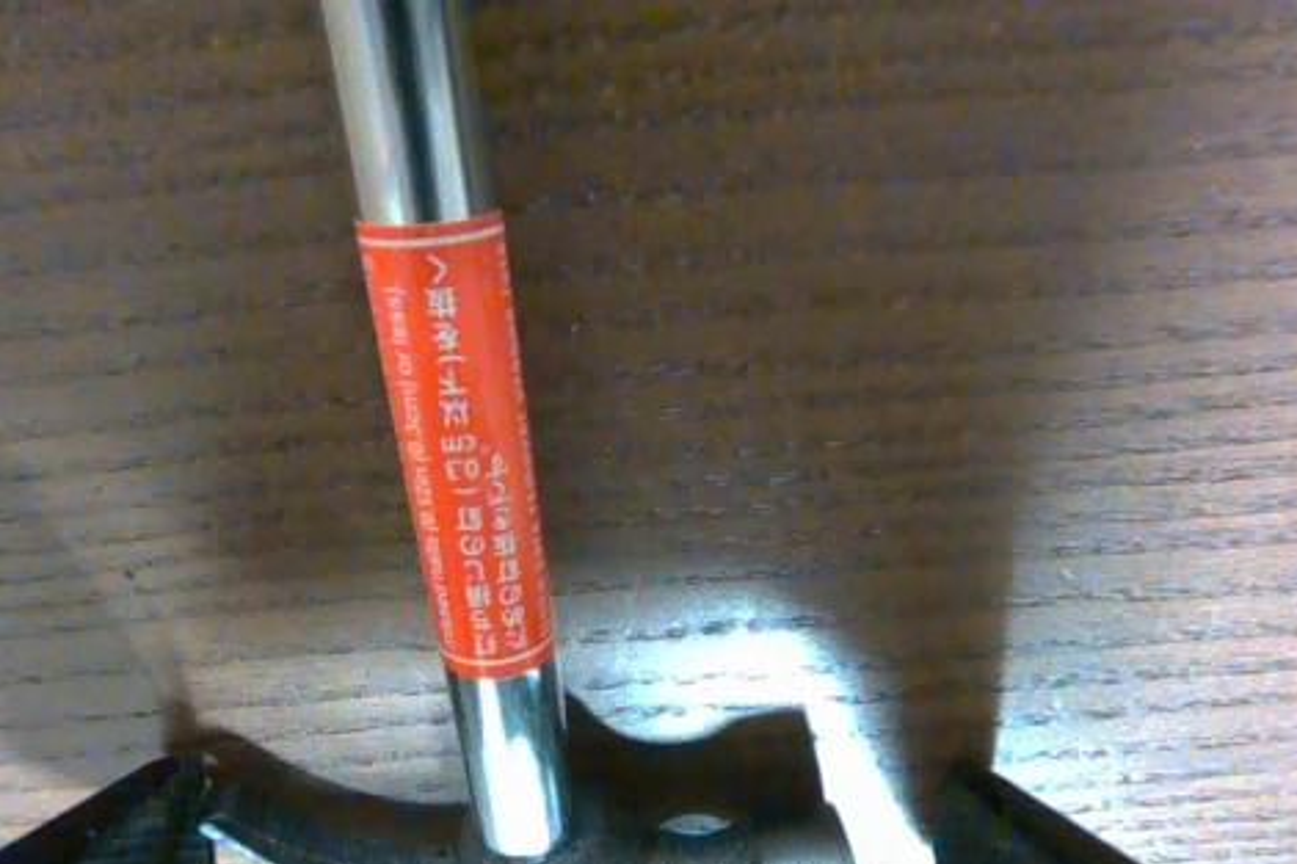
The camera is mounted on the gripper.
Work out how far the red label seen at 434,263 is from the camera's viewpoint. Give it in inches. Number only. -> 2.4
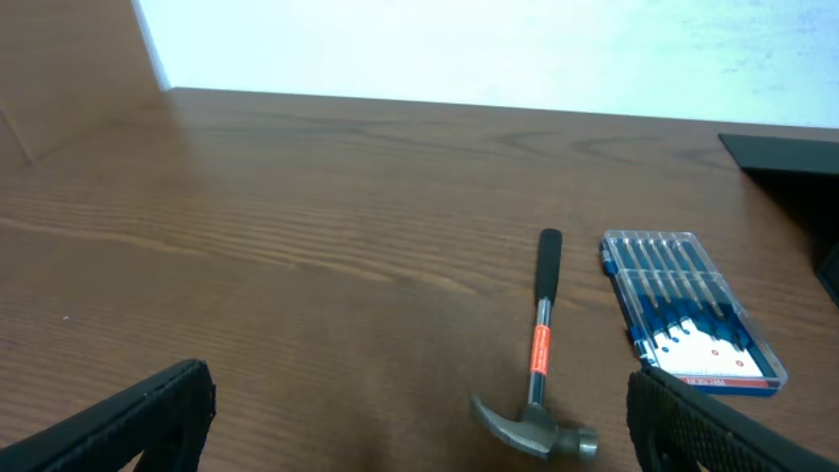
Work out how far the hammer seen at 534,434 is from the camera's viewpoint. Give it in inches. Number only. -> 8.3
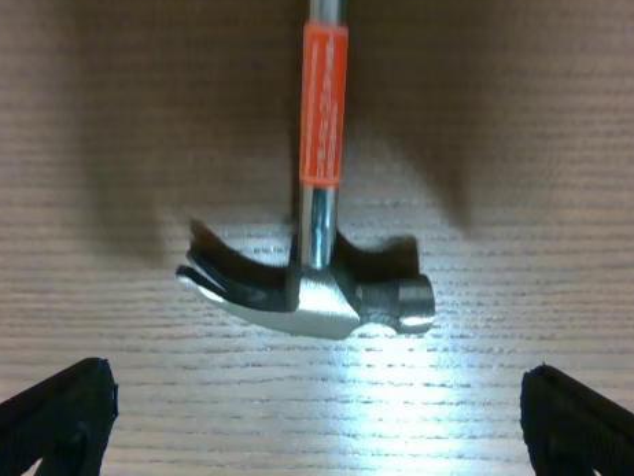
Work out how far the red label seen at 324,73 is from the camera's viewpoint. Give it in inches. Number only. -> 3.8
